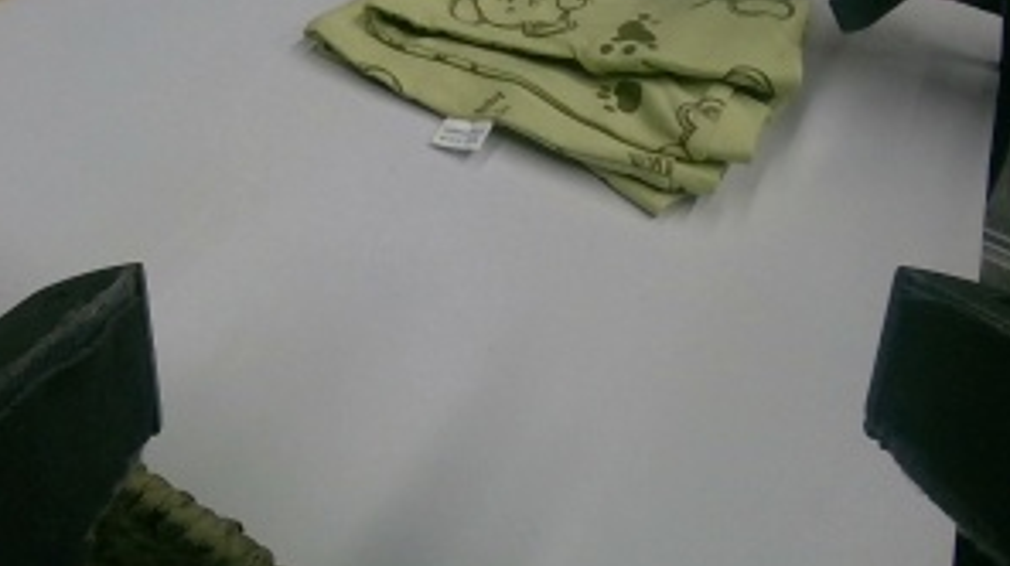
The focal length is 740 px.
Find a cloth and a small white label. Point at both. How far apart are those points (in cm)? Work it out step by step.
Cloth: at (636, 80), depth ≈ 37.7 cm
Small white label: at (458, 131), depth ≈ 36.2 cm
Gap across the image ≈ 9.5 cm
Depth gap = 37.7 − 36.2 = 1.5 cm
Total distance = √(gap across the image² + depth gap²) = √(9.5² + 1.5²) = 9.6 cm
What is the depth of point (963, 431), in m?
0.08
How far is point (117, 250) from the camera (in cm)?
29.7
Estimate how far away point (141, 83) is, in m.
0.37
